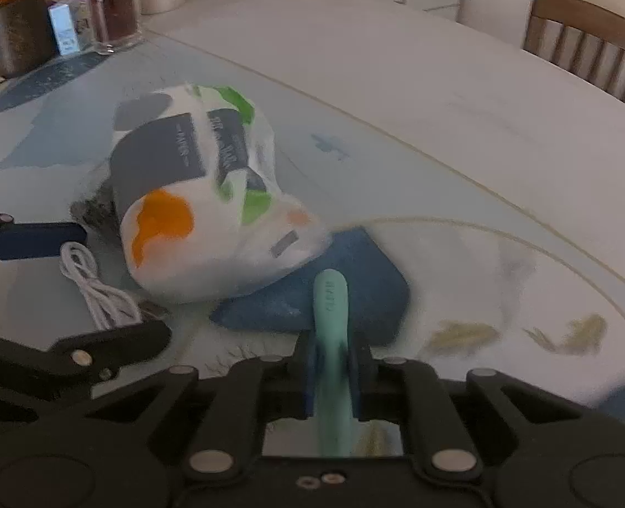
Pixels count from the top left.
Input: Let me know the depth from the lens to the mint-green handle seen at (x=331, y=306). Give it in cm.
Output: Roughly 13.5 cm.
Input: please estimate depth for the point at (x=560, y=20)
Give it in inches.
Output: Roughly 27.8 in.
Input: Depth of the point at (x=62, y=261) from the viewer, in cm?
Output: Roughly 18.3 cm.
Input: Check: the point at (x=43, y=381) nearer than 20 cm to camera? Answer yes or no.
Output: Yes.
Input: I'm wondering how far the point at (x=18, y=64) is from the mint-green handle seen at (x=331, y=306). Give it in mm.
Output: Roughly 510 mm.
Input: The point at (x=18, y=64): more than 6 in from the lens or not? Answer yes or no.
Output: Yes.
